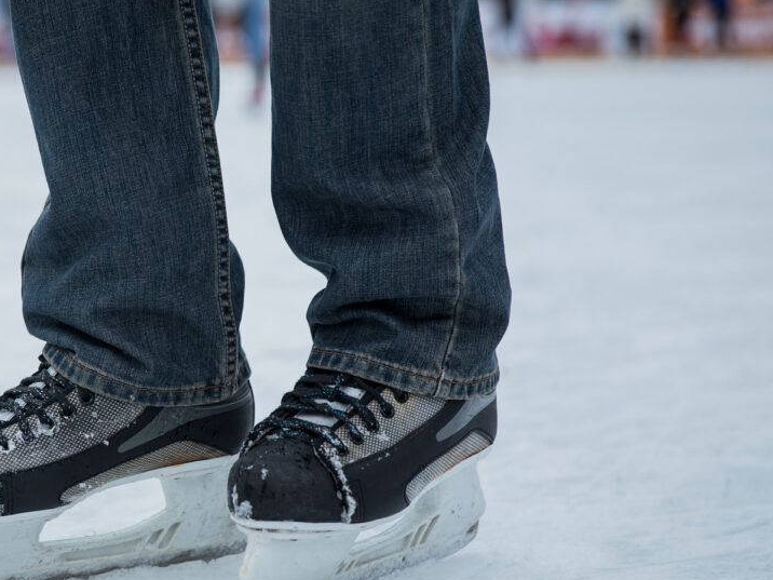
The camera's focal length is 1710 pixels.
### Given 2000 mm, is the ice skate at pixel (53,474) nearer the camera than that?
Yes.

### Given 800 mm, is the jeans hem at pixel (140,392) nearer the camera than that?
No.

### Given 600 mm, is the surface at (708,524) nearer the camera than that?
No.

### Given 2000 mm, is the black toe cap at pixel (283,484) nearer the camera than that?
Yes.

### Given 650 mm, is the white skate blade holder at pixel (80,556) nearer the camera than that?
No.

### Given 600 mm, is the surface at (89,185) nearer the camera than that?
No.

